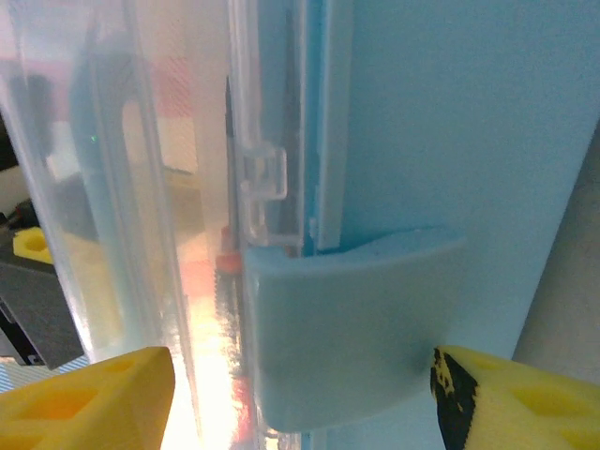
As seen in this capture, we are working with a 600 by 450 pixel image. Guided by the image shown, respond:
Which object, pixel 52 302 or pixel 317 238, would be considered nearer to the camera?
pixel 317 238

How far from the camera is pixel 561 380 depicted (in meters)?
0.07

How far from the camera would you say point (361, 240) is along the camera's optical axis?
0.276 feet

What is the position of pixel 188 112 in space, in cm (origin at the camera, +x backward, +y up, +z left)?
(-8.0, 2.5, 2.3)

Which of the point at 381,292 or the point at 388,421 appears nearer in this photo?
the point at 381,292

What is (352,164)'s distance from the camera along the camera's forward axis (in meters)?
0.08

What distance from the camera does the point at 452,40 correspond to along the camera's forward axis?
7.1 centimetres

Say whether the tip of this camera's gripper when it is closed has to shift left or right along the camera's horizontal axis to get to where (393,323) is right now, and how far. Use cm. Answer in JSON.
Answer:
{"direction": "right", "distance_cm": 2.1}

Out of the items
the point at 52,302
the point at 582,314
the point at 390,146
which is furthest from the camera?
the point at 52,302

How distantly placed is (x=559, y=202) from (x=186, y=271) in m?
0.10

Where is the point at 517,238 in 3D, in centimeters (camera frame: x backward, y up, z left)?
(-9.5, -0.3, -5.8)

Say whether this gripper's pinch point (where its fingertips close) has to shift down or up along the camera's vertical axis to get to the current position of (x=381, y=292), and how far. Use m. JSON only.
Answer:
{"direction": "up", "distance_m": 0.020}

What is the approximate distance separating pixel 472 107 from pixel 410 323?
2.00 inches

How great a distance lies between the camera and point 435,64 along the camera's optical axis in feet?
0.23

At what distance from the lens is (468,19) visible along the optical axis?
0.07 m

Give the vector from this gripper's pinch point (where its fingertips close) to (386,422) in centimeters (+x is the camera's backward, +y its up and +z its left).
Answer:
(-1.8, -2.4, -2.6)

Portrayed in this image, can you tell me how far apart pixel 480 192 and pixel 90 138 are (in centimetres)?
9.3

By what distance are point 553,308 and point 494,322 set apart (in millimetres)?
27

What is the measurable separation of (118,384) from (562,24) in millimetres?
113

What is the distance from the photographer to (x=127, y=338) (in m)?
0.11

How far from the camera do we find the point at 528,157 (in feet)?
0.28

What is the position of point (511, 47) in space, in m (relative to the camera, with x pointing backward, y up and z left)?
(-0.074, 0.036, -0.044)

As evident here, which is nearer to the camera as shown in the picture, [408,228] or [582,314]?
[408,228]

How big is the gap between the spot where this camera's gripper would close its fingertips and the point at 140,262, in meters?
0.05

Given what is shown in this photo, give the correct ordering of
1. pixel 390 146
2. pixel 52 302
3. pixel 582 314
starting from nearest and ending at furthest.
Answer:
pixel 390 146, pixel 582 314, pixel 52 302
